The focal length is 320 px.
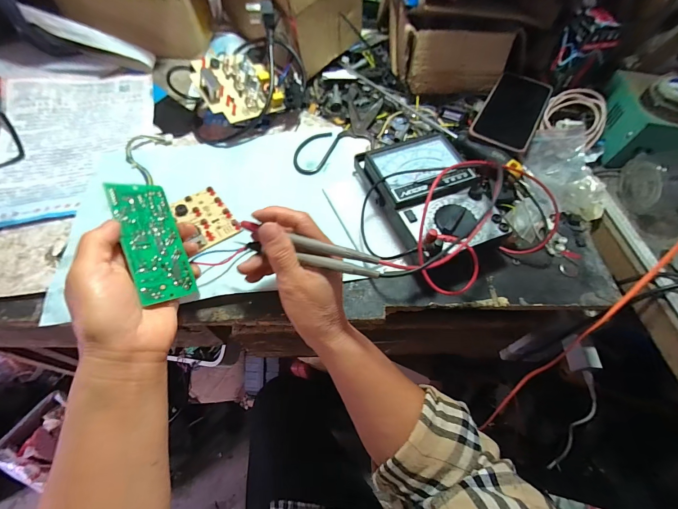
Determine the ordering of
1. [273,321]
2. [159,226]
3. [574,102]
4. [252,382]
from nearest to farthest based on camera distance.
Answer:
1. [159,226]
2. [273,321]
3. [574,102]
4. [252,382]

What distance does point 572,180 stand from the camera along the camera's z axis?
41.9cm

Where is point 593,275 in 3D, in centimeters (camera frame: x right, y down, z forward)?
(29.5, 2.4, 36.6)

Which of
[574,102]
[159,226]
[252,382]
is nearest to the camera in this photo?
[159,226]

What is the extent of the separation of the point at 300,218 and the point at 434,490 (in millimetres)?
268

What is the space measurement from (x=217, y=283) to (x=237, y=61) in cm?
33.0

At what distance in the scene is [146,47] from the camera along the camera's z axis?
53.2 cm

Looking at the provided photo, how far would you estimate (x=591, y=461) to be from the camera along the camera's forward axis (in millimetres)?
584

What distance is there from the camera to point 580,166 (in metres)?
0.415

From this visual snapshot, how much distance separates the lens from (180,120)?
0.492 metres

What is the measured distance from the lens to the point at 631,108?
0.412 m

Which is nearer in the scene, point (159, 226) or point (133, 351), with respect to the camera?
point (133, 351)

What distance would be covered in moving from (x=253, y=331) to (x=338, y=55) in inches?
18.83

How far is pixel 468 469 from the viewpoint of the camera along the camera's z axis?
27.8 cm

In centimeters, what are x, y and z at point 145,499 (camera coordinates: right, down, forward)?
(-14.3, 18.1, 23.2)

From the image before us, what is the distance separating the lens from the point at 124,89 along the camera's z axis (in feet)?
1.694

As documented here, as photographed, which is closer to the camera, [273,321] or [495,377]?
[273,321]

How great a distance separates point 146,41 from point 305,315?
56.2 centimetres

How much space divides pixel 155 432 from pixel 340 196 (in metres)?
0.314

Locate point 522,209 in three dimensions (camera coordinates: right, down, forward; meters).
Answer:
(0.236, -0.058, 0.405)

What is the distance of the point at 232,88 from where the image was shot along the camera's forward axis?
45.2cm

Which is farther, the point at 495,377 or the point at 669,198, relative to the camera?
the point at 495,377

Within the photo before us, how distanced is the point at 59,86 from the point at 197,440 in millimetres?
911
